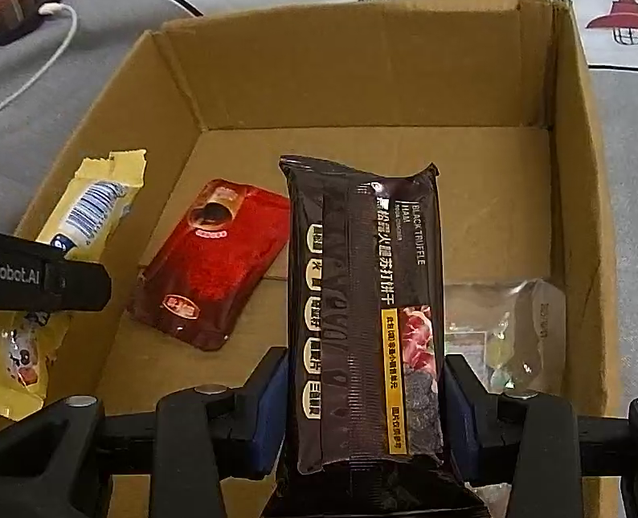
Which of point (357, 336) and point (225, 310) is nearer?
point (357, 336)

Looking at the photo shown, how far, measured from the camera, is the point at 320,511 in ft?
0.36

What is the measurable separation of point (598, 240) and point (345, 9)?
8.82 inches

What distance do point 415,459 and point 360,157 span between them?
31.7 centimetres

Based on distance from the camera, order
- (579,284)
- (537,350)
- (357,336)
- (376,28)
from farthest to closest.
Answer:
1. (376,28)
2. (537,350)
3. (579,284)
4. (357,336)

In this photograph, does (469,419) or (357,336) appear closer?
(469,419)

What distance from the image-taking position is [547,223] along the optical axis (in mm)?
334

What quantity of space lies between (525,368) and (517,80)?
0.625ft

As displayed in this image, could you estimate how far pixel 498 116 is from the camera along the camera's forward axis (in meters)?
0.39

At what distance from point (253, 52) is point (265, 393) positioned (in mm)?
337

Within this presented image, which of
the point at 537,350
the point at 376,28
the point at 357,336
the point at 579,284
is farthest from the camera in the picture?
the point at 376,28

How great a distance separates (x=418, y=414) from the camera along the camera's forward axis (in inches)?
4.64

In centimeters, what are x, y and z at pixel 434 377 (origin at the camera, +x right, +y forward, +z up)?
(2.4, 12.2, -2.5)

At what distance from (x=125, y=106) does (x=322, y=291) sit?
0.967 ft

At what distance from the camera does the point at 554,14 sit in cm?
31.0

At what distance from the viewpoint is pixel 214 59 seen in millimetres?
407

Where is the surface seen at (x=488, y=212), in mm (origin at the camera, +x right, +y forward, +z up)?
(103, 355, 28)

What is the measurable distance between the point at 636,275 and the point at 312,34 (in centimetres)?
25.8

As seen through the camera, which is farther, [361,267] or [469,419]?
[361,267]

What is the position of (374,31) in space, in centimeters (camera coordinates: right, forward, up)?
(3.3, 36.0, 14.4)

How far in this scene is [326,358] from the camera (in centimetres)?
12.5

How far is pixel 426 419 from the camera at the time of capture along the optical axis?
11.7cm

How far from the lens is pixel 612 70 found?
0.44 meters
